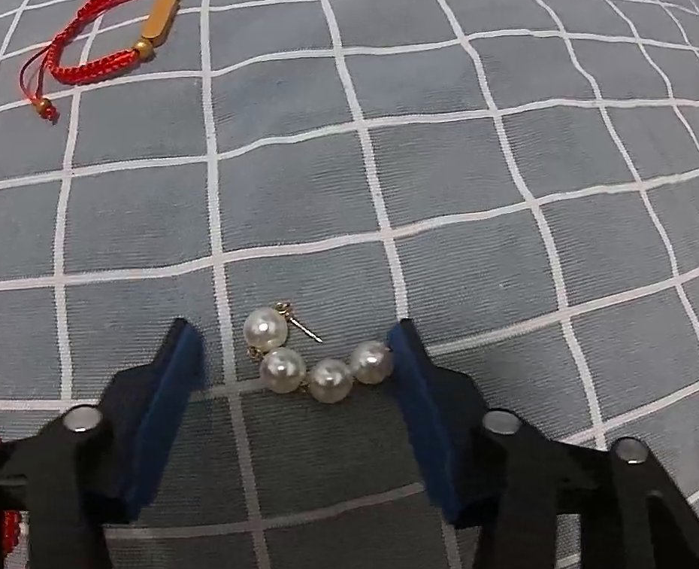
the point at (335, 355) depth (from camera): 0.12 m
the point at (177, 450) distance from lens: 0.11 m
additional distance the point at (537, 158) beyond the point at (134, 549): 0.05 m
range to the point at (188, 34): 0.15 m
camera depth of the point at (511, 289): 0.13 m
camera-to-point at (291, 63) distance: 0.15 m
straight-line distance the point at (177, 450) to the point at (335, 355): 0.05 m
